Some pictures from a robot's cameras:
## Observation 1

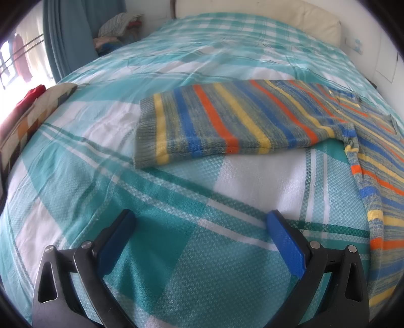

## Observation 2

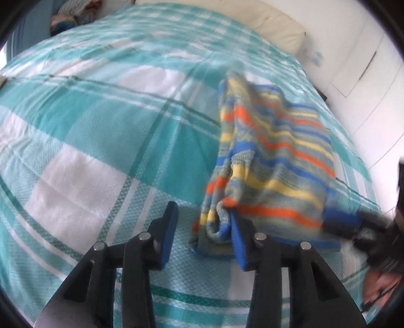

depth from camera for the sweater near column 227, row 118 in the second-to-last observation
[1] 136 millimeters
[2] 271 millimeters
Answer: [1]
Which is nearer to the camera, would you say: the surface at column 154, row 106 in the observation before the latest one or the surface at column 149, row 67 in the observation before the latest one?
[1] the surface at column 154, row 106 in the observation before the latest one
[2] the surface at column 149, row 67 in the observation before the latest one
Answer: [1]
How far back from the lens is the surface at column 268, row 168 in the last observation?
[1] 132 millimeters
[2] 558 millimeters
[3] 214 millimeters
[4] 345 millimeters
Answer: [1]
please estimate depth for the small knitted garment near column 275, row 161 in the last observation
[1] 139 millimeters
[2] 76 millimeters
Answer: [1]
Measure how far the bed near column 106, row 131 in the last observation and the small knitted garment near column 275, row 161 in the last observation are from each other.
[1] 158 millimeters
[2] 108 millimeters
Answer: [1]
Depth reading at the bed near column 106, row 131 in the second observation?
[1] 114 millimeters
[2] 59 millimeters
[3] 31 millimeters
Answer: [1]
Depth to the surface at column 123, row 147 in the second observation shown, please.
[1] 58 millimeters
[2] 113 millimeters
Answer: [2]
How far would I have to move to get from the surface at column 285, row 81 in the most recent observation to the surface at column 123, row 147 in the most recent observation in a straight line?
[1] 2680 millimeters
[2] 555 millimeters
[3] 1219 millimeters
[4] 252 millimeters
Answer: [2]
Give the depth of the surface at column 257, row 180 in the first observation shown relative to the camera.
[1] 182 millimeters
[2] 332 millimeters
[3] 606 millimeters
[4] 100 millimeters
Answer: [4]
